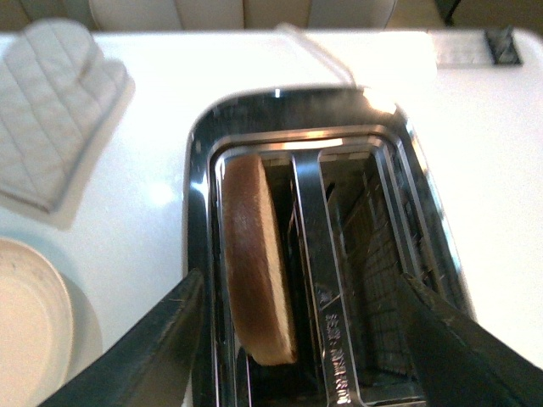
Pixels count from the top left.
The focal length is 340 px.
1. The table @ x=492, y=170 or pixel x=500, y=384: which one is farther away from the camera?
table @ x=492, y=170
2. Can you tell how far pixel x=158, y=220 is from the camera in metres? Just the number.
0.391
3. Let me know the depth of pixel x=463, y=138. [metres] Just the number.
0.447
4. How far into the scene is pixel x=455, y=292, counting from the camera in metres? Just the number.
0.182
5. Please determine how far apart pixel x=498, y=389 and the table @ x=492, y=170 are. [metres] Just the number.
0.449
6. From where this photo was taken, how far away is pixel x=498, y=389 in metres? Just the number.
0.062
